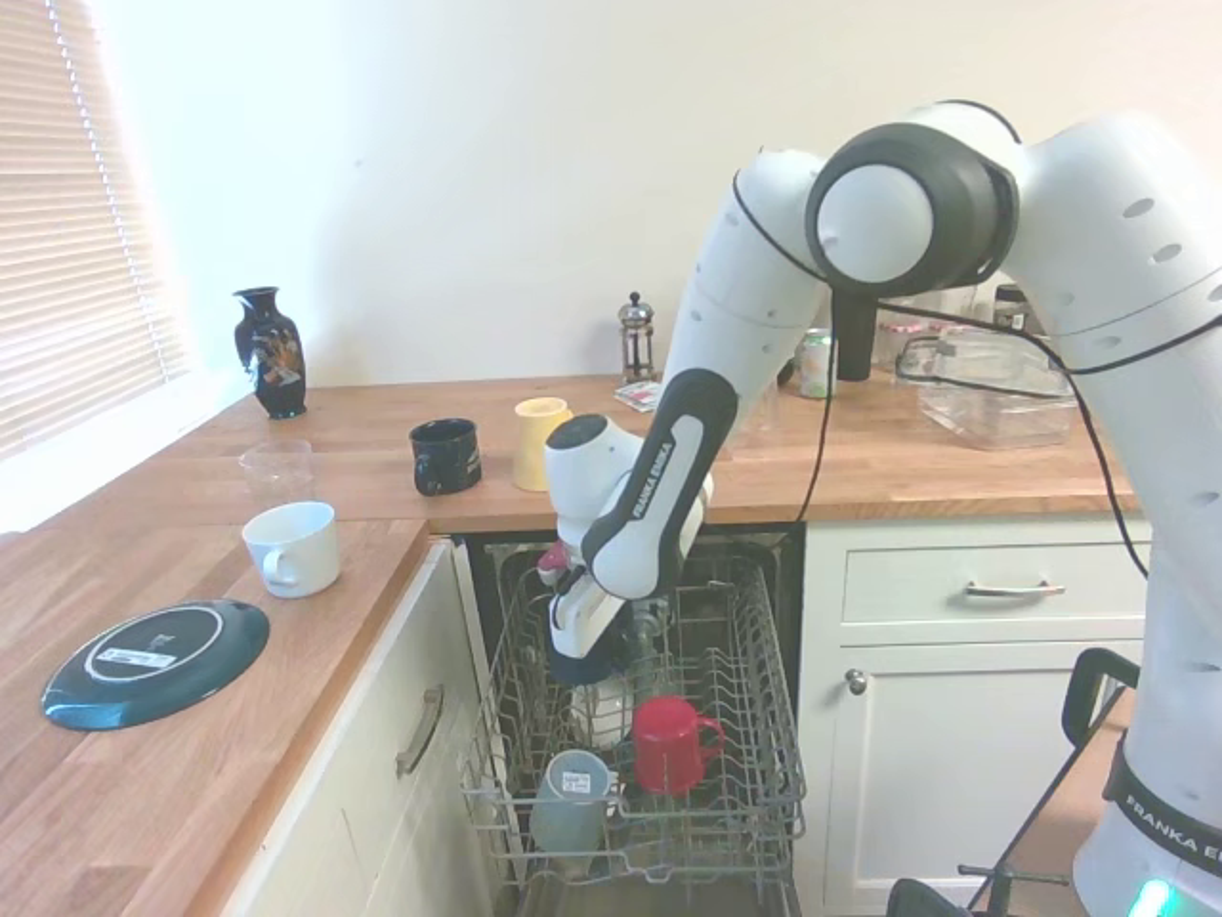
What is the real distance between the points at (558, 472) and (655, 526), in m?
0.142
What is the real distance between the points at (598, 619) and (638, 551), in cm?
20.5
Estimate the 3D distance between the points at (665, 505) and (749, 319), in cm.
18.0
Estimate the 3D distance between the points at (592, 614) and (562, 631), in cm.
4.2
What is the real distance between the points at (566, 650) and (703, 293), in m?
0.441
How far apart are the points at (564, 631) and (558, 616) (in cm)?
2.6
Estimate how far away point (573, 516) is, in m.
0.813
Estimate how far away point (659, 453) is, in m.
0.666
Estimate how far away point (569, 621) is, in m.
0.837
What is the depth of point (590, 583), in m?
0.862
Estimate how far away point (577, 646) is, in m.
0.851
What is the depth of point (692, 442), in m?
0.652
